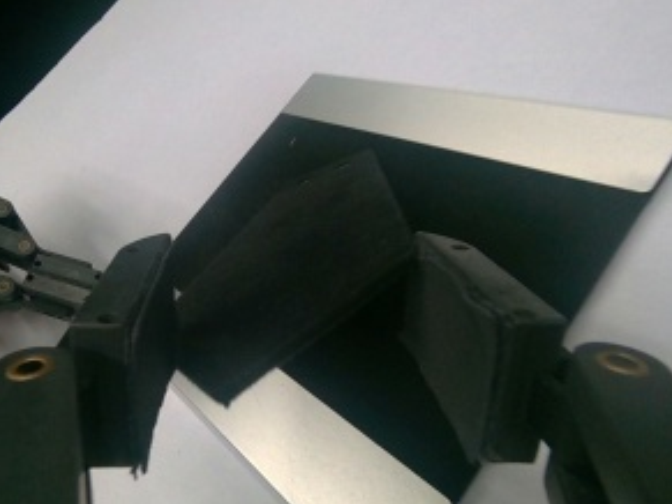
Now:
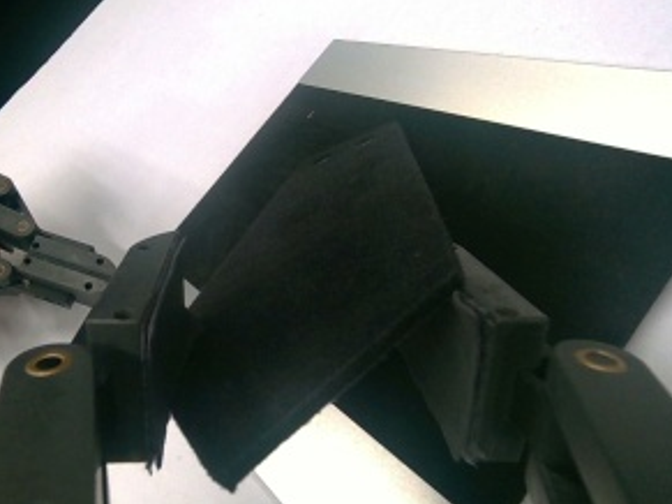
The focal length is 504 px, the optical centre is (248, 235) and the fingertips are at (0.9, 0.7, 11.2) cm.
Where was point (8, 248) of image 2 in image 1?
[3, 267]
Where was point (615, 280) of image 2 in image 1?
[553, 285]
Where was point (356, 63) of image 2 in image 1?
[334, 95]
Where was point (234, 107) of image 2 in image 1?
[221, 134]
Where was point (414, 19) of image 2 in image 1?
[384, 57]
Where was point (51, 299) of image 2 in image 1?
[52, 313]
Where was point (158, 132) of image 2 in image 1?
[147, 157]
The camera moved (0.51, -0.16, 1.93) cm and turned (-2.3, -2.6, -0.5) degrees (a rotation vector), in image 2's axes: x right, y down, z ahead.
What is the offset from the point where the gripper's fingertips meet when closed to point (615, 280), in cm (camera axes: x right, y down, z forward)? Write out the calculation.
Same point in image 1: (553, 285)
Lens distortion: small
Without the rotation = (553, 285) rotated by (2.3, 2.6, 0.5) degrees = (584, 269)
Shift in x = 584 - 615 = -31 px
Pixels from centre = 584 - 248 = 336 px
Depth = (focal length * move right - pixels from centre * move ahead) / shift = (504 * 0.51 - 336 * 1.93) / (-31) = (257.04 - 648.48) / (-31) = -391.44 / (-31) = 12.6 cm
Right of the camera = (x - centre x) * depth / focal length = (615 - 248) * 12.6 / 504 = 9.2 cm
Down from the camera = (y - centre y) * depth / focal length = (280 - 235) * 12.6 / 504 = 1.1 cm
From the fingertips = (right, down, depth) - fingertips = (9.2, 1.1, 12.6) - (0.9, 0.7, 11.2) = (8.3, 0.4, 1.4) cm
Between the fingers? no
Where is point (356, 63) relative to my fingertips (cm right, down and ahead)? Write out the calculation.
Same point in image 1: (334, 95)
Lens distortion: small
Without the rotation = (334, 95) rotated by (2.3, 2.6, 0.5) degrees = (360, 72)
Shift in y = 72 - 63 = 9 px, too small to triangulate
Depth by eye: about 22.3 cm
Right of the camera = (x - centre x) * depth / focal length = (356 - 248) * 22.3 / 504 = 4.8 cm
Down from the camera = (y - centre y) * depth / focal length = (63 - 235) * 22.3 / 504 = -7.6 cm
From the fingertips = (right, down, depth) - fingertips = (4.8, -7.6, 22.3) - (0.9, 0.7, 11.2) = (3.9, -8.3, 11.1) cm
Between the fingers? no
